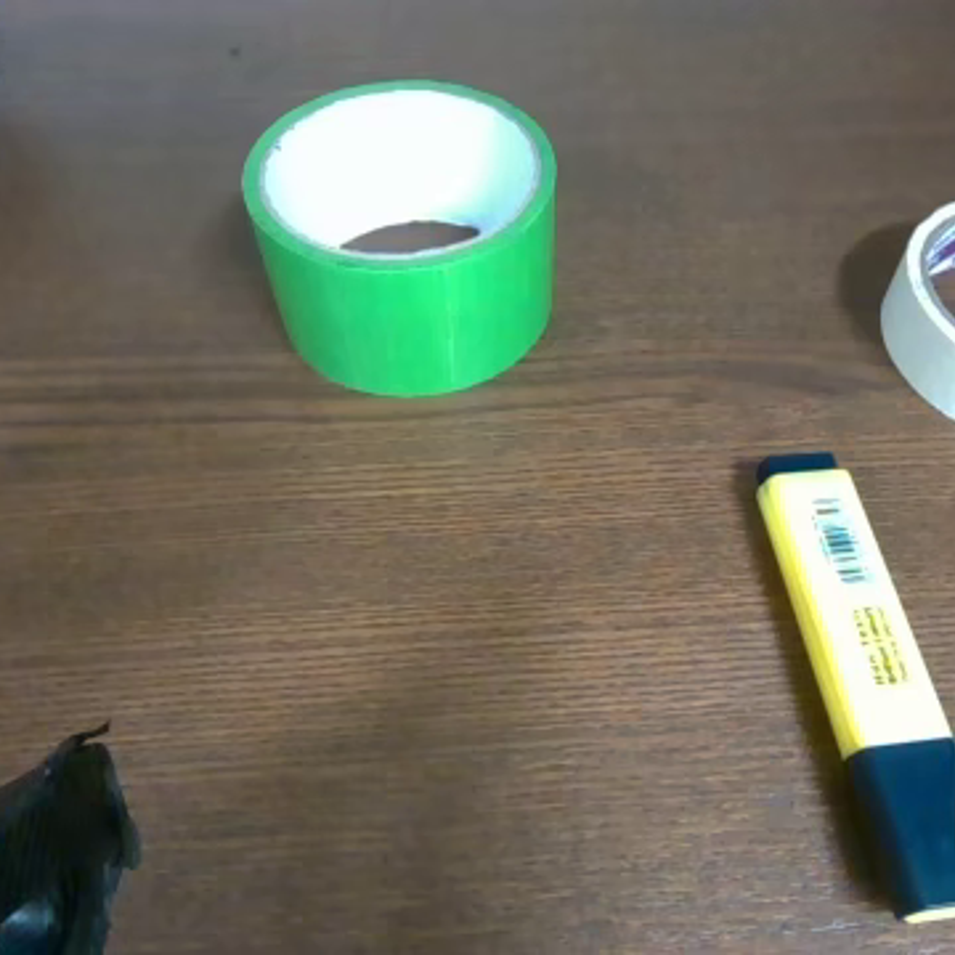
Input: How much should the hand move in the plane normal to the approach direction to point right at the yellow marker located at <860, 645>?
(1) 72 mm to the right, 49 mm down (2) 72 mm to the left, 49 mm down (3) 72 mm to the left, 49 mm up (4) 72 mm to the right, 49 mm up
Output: 1
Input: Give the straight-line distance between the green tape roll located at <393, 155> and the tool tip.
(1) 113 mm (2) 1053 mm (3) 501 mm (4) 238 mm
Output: 4
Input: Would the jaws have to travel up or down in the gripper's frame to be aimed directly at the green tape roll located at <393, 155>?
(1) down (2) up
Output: 2
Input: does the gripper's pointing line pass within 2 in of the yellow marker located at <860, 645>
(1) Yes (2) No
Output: 2
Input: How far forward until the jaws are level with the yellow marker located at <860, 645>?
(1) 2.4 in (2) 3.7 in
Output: 2
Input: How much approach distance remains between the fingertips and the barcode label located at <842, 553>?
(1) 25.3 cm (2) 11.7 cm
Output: 2
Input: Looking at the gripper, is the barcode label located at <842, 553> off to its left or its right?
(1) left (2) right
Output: 2
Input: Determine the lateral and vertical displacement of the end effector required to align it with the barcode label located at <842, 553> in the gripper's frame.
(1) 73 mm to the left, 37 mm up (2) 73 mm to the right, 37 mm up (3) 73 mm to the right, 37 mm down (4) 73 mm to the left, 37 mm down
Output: 3
